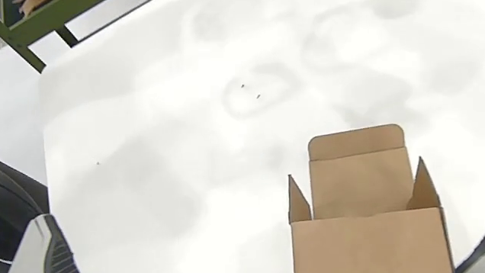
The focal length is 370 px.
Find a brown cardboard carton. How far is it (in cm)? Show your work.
Position in the image: (371, 239)
Opposite edges: (293, 253), (446, 242)
Size in pixels = √((446 - 293)² + (253 - 242)²) = 153 px
True size ≈ 8.3 cm
Distance = focal length × true size / size in pixels = 370 × 8.3 / 153 = 20.1 cm
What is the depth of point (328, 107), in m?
0.34
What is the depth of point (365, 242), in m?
0.20
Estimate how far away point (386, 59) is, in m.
0.34
